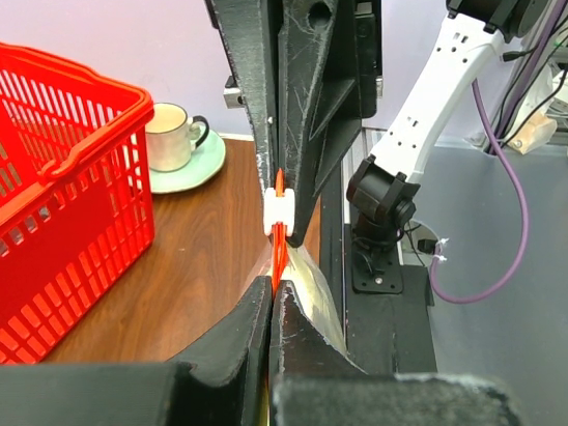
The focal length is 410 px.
Q1. I'd like the distance from the camera to the surface at (270,216). In centimeters, please. A rough figure will do. Number only.
A1. 13

Q2. Is the surface at (179,2) less than 34 centimetres from the camera? Write 1 for yes and 0 for no.
A2. 0

Q3. Of the two, the surface at (86,303) and the surface at (173,198), which is closest to the camera?
A3. surface at (86,303)

